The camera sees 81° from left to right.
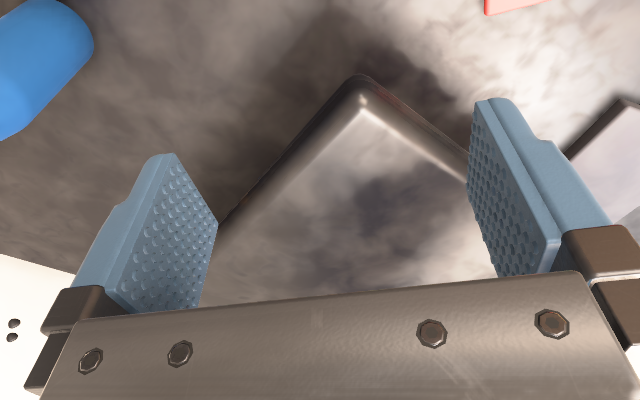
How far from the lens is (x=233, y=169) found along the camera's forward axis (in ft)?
1.310

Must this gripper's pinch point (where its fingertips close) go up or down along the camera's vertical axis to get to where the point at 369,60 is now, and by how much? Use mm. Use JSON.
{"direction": "up", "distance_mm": 105}

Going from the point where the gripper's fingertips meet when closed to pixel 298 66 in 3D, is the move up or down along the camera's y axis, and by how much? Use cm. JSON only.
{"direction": "up", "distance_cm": 10.2}

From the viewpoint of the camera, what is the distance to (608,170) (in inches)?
14.72

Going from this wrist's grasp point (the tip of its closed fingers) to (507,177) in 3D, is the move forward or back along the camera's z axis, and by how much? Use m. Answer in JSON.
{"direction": "back", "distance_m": 0.039}

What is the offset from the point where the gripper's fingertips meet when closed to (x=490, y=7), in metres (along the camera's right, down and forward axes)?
(0.121, -0.130, 0.142)

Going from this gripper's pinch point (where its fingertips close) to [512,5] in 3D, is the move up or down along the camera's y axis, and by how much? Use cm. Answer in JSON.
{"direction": "up", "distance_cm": 13.0}

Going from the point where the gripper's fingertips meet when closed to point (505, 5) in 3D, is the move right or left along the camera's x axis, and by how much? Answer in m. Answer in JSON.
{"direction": "right", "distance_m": 0.131}

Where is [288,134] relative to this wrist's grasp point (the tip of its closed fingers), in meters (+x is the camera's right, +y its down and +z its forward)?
(-0.033, -0.054, 0.235)

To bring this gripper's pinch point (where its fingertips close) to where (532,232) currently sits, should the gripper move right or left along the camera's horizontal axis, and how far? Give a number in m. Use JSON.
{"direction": "right", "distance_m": 0.043}

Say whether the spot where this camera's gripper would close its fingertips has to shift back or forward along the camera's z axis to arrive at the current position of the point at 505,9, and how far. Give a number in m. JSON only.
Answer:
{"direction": "forward", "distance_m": 0.143}

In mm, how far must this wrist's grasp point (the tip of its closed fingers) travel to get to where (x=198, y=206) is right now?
47

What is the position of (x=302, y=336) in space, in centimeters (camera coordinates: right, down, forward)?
(-0.3, 2.3, 6.4)

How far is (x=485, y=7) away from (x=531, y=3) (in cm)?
3.2

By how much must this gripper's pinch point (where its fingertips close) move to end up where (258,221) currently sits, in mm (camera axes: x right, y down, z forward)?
(-51, 27, 169)

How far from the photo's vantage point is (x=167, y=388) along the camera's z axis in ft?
0.205

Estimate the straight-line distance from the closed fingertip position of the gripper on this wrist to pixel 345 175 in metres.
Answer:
0.132

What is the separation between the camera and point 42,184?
1.372 ft

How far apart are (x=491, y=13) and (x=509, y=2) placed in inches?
0.50
